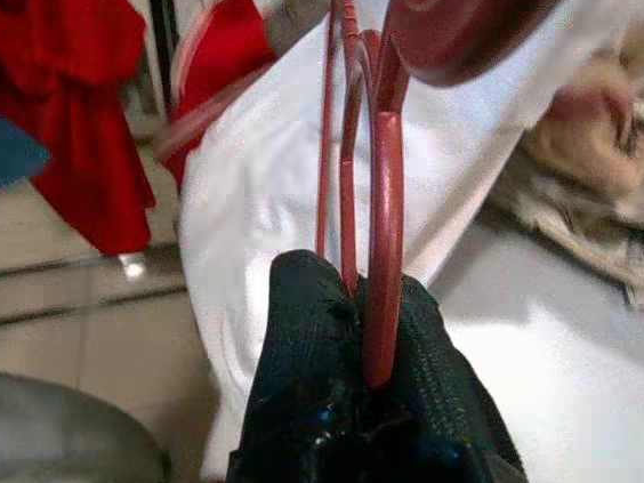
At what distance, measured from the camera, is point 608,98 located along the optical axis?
0.18m

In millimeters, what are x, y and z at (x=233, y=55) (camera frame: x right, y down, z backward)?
(-55, -115, -282)

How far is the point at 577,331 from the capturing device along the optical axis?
0.24m

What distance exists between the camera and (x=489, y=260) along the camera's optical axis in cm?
26.0

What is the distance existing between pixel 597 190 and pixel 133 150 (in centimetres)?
75.1

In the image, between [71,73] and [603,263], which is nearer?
[603,263]

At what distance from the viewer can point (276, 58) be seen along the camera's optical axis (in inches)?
11.70

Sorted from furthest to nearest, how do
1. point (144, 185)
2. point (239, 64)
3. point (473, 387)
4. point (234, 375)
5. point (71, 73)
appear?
point (144, 185) > point (71, 73) > point (239, 64) > point (234, 375) > point (473, 387)

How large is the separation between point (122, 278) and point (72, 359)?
0.689 feet

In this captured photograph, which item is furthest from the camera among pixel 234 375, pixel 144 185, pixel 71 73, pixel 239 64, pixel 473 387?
pixel 144 185

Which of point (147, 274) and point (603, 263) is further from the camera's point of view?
point (147, 274)

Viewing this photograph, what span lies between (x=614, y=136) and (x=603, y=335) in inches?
4.17

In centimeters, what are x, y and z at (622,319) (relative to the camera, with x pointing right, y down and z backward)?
(16.3, 4.2, -24.6)

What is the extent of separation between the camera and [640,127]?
0.660 feet

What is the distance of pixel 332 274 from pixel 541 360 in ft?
0.60

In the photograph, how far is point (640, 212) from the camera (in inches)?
8.86

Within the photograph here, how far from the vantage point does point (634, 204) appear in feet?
0.73

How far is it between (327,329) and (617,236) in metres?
0.24

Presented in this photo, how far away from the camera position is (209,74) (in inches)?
11.06

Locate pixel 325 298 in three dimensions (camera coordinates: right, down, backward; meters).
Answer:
(0.001, 0.009, -0.072)

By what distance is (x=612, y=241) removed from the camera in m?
0.25

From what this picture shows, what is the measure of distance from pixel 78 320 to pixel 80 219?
252 millimetres

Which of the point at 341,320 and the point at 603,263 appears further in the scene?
the point at 603,263
